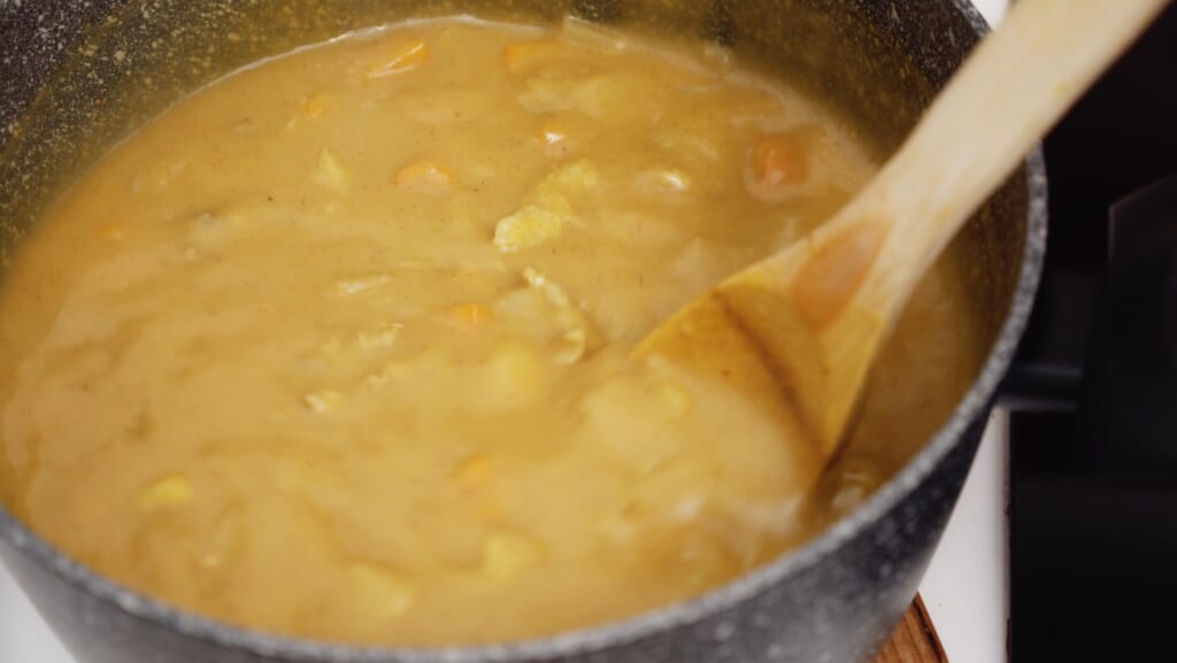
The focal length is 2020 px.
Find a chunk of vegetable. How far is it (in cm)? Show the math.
Position in the image: (528, 229)
Edges: (494, 239), (566, 217)
Size in the image = sqrt((566 - 494)**2 + (239 - 217)**2) = 75 px
Physical size ~ 1.7 cm
Distance = focal length * physical size / size in the image = 2020 * 1.7 / 75 = 45.8 cm
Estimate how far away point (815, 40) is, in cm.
49.3
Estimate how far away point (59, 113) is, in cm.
49.0
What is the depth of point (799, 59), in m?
0.50
